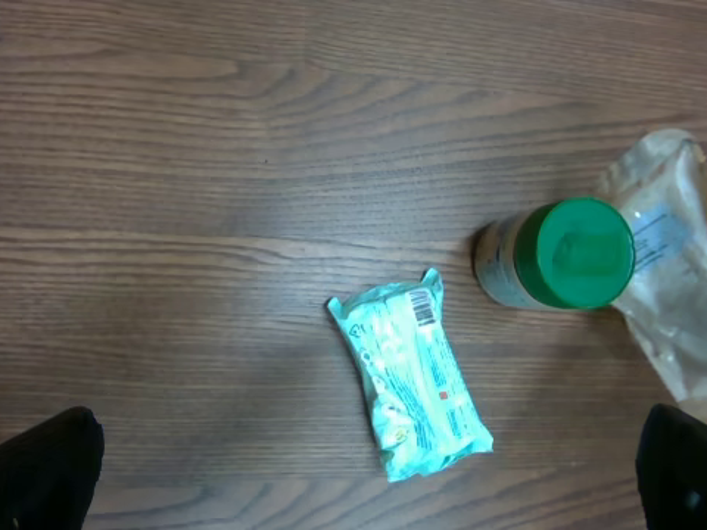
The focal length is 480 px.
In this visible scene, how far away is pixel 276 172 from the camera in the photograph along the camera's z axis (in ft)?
1.08

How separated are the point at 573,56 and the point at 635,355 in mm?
242

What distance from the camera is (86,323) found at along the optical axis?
301mm

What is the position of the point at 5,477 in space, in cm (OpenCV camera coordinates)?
(-4.9, 3.0, 6.7)

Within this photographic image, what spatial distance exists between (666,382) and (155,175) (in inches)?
15.13

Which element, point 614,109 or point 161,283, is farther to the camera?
point 614,109

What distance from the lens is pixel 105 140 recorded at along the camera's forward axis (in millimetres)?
310

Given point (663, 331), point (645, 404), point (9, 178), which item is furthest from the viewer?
point (645, 404)

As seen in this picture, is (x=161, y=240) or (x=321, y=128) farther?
(x=321, y=128)

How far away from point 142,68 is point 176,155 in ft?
0.20

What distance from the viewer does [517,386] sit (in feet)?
1.16

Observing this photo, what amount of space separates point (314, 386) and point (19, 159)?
238 millimetres

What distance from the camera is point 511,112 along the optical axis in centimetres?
36.6

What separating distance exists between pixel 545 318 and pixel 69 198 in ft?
1.12

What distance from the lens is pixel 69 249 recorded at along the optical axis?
0.30 meters

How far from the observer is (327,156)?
1.105 ft

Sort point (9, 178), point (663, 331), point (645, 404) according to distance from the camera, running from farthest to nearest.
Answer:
point (645, 404) > point (663, 331) > point (9, 178)

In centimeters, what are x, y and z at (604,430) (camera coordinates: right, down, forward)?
(19.2, 12.7, 36.3)

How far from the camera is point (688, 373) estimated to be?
33.2 centimetres

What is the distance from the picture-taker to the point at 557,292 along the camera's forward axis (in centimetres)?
26.7

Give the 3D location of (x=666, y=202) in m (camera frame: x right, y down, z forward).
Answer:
(0.193, -0.039, 0.292)

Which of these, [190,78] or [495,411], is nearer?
[190,78]

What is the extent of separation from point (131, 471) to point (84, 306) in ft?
0.36
